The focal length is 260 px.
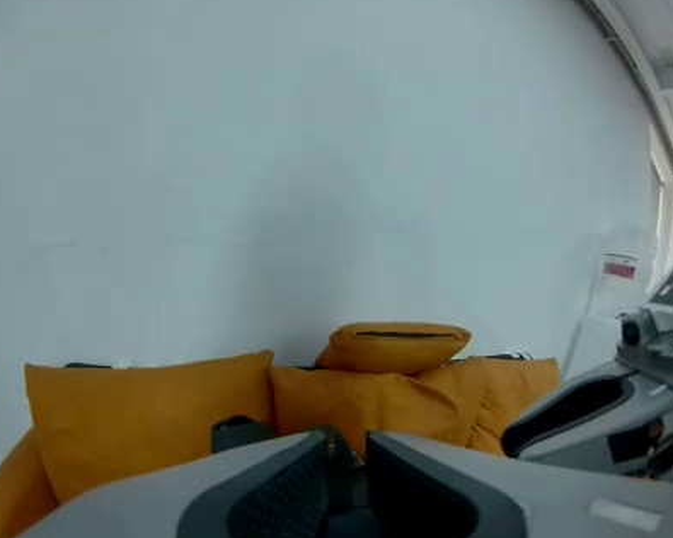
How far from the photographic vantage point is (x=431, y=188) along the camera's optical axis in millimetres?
688

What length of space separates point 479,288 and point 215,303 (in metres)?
0.79

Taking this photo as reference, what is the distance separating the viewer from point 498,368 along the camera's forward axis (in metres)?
0.63

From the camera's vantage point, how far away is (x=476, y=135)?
70.9 centimetres

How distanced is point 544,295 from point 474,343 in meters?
0.44

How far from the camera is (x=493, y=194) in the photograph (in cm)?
75.2

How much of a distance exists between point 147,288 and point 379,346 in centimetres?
54.2

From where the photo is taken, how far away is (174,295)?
21.44 inches

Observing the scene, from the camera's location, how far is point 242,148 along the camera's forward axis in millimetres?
553

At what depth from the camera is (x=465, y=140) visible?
701mm

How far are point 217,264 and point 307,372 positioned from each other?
0.31 metres

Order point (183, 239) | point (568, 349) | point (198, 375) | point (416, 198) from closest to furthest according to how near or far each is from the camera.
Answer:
point (198, 375) → point (183, 239) → point (416, 198) → point (568, 349)

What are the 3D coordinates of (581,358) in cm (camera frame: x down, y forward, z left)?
(42.7, 96.6, -130.0)

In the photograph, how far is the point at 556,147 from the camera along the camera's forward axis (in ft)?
2.70

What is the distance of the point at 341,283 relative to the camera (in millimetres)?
652

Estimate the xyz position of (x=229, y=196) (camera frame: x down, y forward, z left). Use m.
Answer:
(-0.165, 0.558, 0.238)

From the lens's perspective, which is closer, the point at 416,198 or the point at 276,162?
the point at 276,162

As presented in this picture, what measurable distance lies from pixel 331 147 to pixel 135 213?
470 mm

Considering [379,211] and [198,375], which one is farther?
[379,211]

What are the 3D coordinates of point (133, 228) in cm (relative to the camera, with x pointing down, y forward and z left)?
(-10.3, 50.6, 45.2)

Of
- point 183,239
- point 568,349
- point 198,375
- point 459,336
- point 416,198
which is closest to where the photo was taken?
point 198,375

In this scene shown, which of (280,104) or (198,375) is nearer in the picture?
(198,375)

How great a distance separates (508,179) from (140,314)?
1.14m
